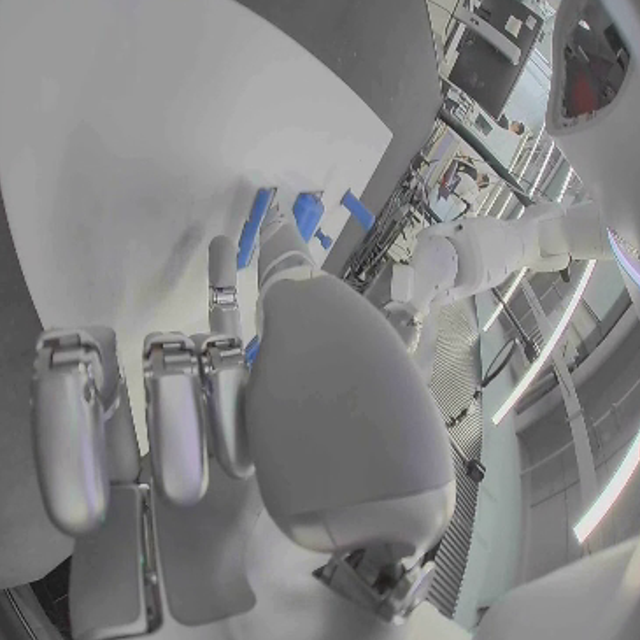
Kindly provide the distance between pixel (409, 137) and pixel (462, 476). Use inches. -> About 77 in.
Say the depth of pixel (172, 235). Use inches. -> About 4 in.
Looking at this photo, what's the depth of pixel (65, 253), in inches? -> About 2 in.
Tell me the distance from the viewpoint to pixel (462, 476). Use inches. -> About 62 in.
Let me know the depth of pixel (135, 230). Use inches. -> About 3 in.
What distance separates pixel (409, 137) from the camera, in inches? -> About 16 in.
